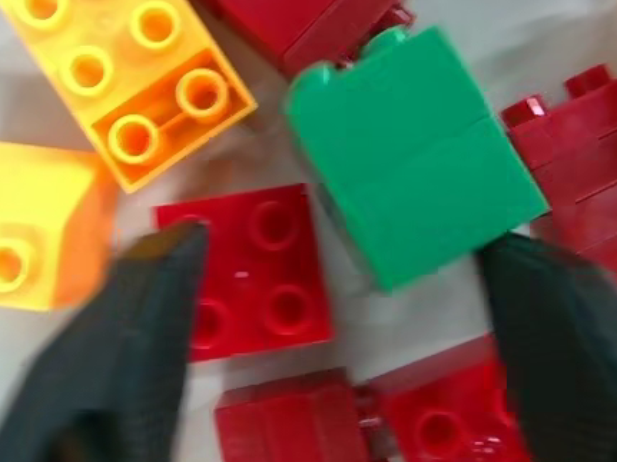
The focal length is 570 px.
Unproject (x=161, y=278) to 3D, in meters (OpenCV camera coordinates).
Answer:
(-0.021, 0.007, 0.079)

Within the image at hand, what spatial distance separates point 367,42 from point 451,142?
0.03 m

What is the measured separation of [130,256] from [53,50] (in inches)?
1.83

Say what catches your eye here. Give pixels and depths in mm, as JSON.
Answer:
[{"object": "red brick", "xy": [246, 271], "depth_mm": 108}, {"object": "green block", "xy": [414, 156], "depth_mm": 92}]

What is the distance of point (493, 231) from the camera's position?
0.299 feet

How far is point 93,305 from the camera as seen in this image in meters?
0.07

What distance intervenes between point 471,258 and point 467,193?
3.2 centimetres

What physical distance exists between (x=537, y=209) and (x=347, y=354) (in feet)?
0.17

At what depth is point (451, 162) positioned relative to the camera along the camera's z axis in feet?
0.30

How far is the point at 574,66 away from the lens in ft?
0.40

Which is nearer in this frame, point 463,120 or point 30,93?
point 463,120

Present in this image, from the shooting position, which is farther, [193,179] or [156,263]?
[193,179]

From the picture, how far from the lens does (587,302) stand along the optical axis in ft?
0.24

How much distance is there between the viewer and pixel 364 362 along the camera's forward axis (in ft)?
0.40

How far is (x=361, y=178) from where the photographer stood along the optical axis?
9.2cm

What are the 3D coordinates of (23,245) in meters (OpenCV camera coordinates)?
(-0.050, 0.002, 0.097)

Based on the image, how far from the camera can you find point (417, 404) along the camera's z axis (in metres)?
0.11

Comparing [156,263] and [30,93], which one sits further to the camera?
[30,93]
